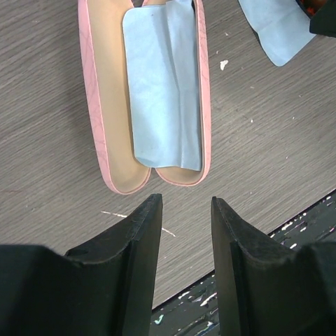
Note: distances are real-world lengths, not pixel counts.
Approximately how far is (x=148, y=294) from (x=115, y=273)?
5.4 cm

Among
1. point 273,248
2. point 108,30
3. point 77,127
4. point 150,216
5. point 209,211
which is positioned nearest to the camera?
point 273,248

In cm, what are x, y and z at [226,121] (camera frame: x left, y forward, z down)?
(-5.9, 27.3, -4.7)

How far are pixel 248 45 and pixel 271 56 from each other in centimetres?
2.7

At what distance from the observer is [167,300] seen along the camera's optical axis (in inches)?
11.93

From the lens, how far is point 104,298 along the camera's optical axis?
0.058 m

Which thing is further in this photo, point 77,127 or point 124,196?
point 124,196

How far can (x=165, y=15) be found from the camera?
219 mm

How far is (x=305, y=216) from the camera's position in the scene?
314mm

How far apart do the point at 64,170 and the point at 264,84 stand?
0.210 m

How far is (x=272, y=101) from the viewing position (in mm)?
277

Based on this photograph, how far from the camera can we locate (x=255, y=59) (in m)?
0.265

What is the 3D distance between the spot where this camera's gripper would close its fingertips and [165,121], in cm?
11.3

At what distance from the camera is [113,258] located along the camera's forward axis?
6.3 centimetres

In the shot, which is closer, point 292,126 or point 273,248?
point 273,248

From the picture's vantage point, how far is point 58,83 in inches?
9.40

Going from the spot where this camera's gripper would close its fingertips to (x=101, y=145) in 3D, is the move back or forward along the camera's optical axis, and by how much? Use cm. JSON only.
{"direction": "forward", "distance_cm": 5.5}

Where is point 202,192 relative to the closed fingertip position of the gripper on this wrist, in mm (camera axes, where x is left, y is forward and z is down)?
(-26, 135, 8)

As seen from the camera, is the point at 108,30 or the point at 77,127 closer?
the point at 108,30

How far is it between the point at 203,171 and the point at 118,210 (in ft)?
0.320

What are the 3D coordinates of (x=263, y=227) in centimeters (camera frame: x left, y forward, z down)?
(-11.0, 30.7, 6.8)

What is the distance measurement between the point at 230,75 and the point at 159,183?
0.127 m

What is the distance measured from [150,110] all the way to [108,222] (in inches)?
4.59

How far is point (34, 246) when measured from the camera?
36 millimetres

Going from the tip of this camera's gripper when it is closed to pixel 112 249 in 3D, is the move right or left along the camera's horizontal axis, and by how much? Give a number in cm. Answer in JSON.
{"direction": "left", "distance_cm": 2.5}

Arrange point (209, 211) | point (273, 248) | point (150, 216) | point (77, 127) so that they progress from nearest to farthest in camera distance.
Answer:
point (273, 248) → point (150, 216) → point (77, 127) → point (209, 211)

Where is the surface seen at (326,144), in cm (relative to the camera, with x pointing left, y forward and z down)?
(-18.1, 30.0, -2.7)
